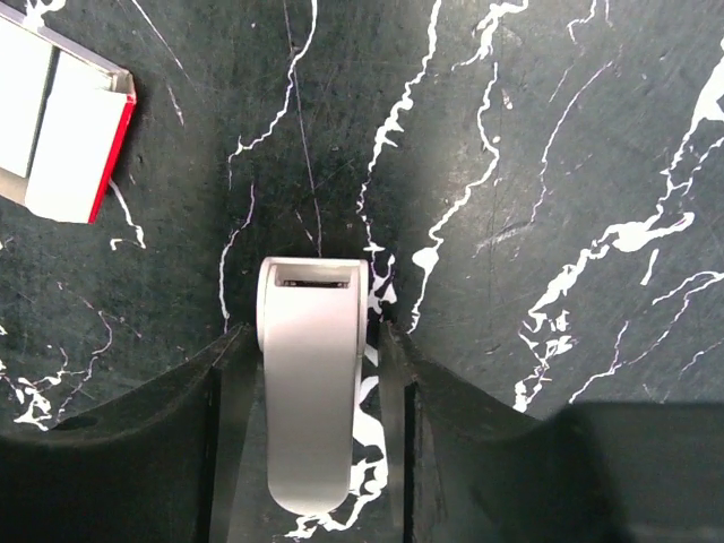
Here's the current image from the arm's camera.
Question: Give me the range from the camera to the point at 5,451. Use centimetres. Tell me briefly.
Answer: The camera is separated from the point at 5,451 by 4.1 centimetres.

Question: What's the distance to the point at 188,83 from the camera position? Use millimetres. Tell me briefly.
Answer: The z-distance from the camera to the point at 188,83 is 115 millimetres.

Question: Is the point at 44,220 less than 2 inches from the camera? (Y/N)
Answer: N.

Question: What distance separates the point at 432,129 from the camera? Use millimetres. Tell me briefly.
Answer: The point at 432,129 lies at roughly 122 millimetres from the camera.

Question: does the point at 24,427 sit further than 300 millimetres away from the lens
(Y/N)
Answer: N.

